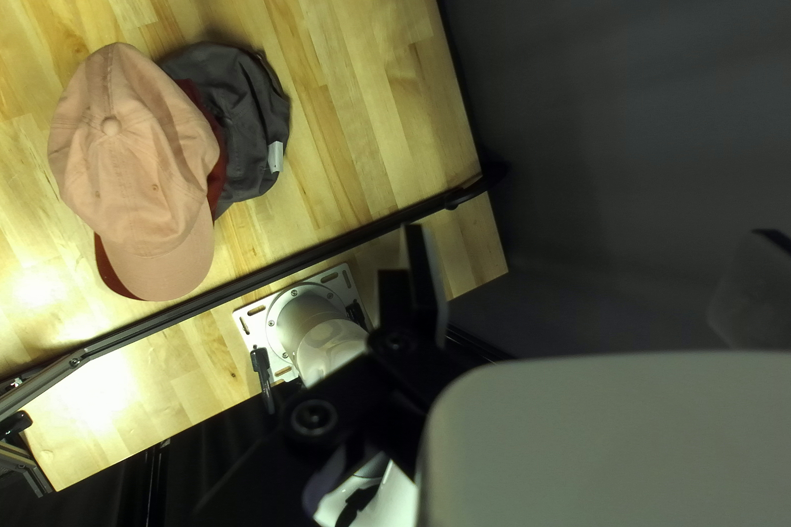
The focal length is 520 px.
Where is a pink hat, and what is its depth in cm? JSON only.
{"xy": [132, 138], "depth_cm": 52.2}
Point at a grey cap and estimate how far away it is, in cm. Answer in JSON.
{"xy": [229, 72], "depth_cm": 61.3}
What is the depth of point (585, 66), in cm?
57.0
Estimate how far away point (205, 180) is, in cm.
56.5
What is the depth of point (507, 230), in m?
0.829
